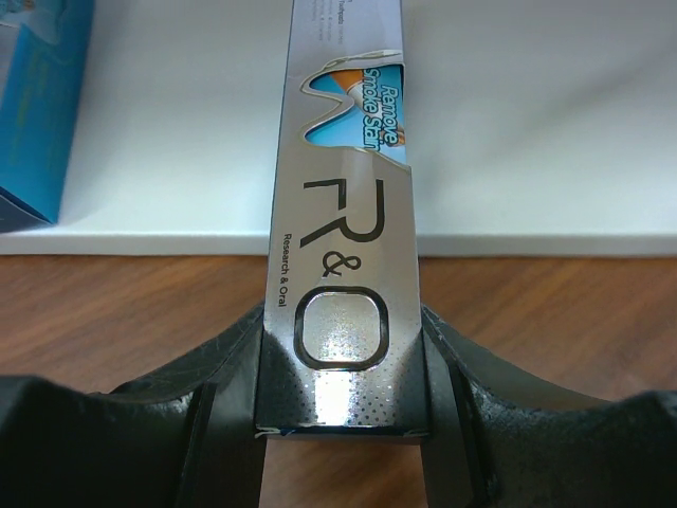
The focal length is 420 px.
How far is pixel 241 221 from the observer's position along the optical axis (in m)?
0.183

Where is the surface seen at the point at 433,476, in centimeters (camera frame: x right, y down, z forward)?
(2.2, 5.4, 10.3)

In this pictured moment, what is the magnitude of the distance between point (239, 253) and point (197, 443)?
0.462 ft

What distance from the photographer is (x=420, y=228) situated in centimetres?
17.8

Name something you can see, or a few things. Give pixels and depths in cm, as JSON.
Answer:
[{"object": "silver-and-teal toothpaste", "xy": [345, 211], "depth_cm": 12.9}, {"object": "cream bottom board", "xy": [530, 127], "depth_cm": 19.3}]

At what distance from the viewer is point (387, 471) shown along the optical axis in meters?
0.169

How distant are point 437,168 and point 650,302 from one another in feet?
0.376

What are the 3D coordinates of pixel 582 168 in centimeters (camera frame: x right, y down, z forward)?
(10.5, -4.1, 18.4)

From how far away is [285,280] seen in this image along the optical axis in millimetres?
120

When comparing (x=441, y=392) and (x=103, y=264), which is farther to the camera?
(x=103, y=264)

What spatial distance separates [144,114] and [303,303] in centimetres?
15.5

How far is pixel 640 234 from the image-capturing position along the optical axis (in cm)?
17.2

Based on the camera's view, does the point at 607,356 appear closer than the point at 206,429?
No

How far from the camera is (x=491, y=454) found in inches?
2.43

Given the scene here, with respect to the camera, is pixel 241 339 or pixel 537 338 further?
pixel 537 338

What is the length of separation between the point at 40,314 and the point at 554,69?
0.924 feet

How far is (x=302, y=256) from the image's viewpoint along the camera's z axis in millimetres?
123

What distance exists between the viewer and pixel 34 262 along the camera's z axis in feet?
0.696
